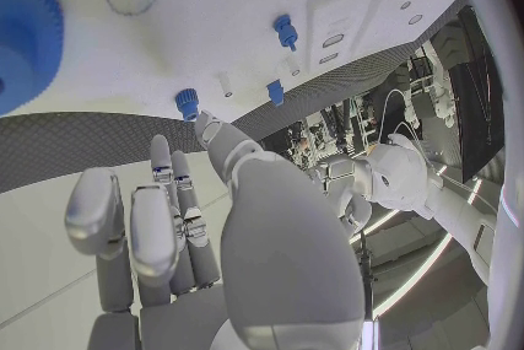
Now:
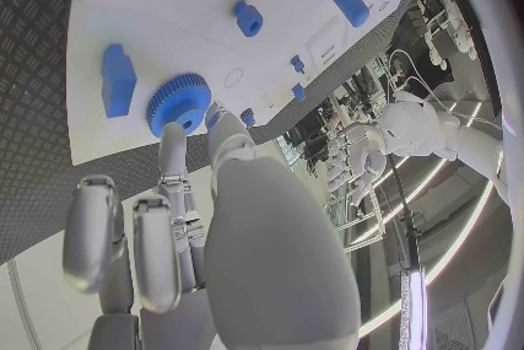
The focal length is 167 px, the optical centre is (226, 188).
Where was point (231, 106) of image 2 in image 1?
[154, 72]
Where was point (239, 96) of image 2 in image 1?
[170, 55]
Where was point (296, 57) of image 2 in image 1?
[288, 20]
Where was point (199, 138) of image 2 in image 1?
[110, 119]
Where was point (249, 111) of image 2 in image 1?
[193, 93]
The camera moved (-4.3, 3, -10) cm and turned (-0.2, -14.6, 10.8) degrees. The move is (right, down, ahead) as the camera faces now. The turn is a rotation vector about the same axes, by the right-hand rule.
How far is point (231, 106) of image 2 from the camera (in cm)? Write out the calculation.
In image 1: (154, 72)
Lens distortion: too large to triangulate
Depth by eye ≈ 21.6 cm
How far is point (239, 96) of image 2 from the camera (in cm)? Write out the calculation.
In image 1: (170, 55)
Lens distortion: too large to triangulate
Depth by eye ≈ 20.6 cm
